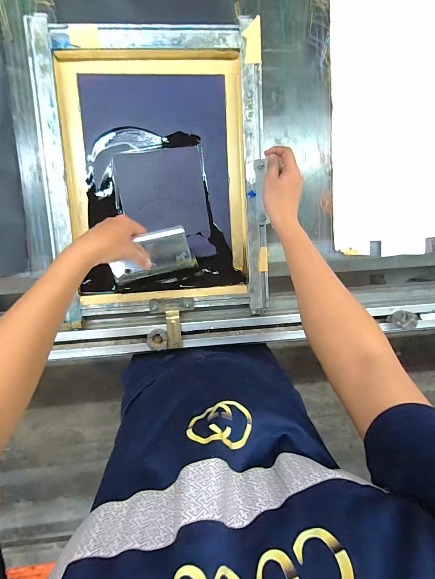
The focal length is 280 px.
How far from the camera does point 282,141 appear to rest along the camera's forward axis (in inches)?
21.87

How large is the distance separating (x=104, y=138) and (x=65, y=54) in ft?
0.462

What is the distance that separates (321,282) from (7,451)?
175.0cm

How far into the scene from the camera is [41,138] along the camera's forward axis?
1.625 feet

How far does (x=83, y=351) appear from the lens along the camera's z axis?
1.767 feet

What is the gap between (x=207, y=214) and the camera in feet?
1.816

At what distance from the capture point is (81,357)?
534mm

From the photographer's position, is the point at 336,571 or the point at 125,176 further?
the point at 125,176

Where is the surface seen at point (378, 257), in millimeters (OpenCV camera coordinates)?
(345, -70, 605)

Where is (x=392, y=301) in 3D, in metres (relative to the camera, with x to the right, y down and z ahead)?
(0.388, 0.026, 0.627)

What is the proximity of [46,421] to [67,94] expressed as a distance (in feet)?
4.813

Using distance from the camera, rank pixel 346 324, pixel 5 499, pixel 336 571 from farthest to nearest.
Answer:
pixel 5 499, pixel 346 324, pixel 336 571

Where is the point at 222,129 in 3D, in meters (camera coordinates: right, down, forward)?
(0.009, -0.307, 0.538)

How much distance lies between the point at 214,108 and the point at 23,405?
56.2 cm

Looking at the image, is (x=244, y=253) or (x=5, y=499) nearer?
(x=244, y=253)

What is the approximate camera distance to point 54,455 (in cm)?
142.7

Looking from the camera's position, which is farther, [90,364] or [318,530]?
[90,364]

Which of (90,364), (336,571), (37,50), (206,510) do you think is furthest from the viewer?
(90,364)

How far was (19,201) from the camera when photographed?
525mm

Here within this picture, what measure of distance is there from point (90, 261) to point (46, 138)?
27.8cm

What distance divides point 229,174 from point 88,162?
0.872ft

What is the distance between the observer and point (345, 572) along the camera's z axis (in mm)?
160

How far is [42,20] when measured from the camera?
0.470 m
